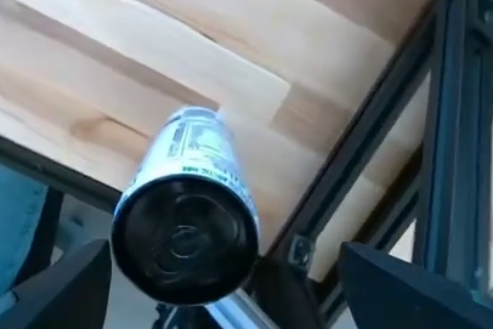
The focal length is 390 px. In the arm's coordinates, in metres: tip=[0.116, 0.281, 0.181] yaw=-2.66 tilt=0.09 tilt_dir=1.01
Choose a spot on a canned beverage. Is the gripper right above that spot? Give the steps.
Canned beverage: at (185, 228)
Spot straight below the gripper: (234, 204)
Error right in the image ≈ -0.018 m
Error up in the image ≈ -0.010 m
Image right, in the arm's axes = (cos(yaw), sin(yaw)) = (cos(-2.66), sin(-2.66)) = (-0.886, -0.463)
Image up, in the arm's axes = (-sin(yaw), cos(yaw)) = (0.463, -0.886)
Move = error right × image right + error up × image up = -0.018 × (-0.886, -0.463) + (-0.010) × (0.463, -0.886) = (0.011, 0.017) m
Goal = tip + move = (0.116, 0.281) + (0.011, 0.017) = (0.127, 0.298) m
Length of the move = √(0.011² + 0.017²) = 0.02025 m
Lined up (within 0.02 m)? 0.02025 ≥ 0.02, so no
